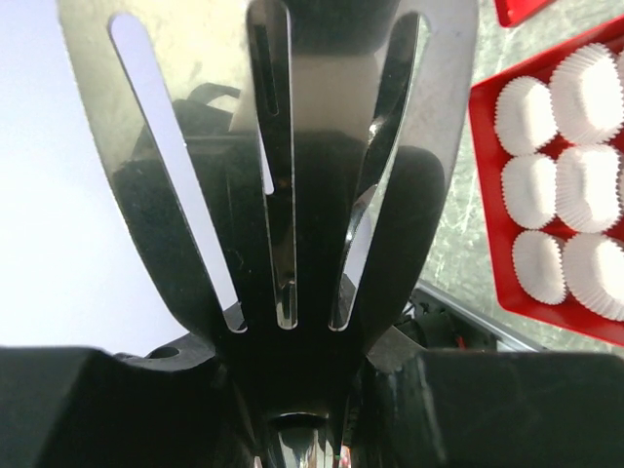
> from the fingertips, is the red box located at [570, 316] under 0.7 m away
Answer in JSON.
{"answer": true}
